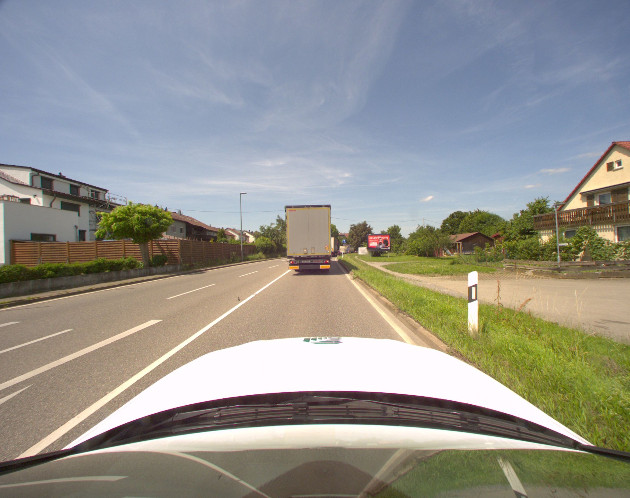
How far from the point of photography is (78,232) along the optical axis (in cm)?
2094

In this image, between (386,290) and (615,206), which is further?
(615,206)

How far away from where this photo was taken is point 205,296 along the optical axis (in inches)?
307

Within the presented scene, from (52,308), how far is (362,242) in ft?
194

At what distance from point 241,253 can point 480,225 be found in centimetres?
5966

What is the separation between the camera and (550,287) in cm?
1064

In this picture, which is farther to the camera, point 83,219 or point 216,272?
point 83,219

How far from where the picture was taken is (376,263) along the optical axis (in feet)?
99.0

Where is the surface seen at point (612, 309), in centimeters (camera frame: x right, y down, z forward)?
(876, 182, 703)

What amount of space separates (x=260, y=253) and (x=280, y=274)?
2063 cm

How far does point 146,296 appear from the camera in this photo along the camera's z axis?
8.02m

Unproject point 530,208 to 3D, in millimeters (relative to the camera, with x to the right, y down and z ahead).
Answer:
(23816, -4413, 26563)

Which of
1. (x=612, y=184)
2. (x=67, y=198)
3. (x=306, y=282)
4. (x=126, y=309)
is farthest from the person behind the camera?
(x=67, y=198)

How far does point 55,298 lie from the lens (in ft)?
25.8

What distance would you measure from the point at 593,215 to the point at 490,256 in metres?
7.56

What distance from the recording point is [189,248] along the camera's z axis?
1773 cm

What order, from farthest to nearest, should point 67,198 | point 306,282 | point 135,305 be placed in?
point 67,198, point 306,282, point 135,305

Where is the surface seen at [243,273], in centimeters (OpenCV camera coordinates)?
(-485, 165, 1505)

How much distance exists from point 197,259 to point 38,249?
998cm

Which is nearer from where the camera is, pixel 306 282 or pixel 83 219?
pixel 306 282

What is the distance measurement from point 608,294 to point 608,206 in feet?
42.4

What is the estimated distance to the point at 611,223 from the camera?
655 inches

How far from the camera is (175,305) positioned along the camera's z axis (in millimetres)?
6503
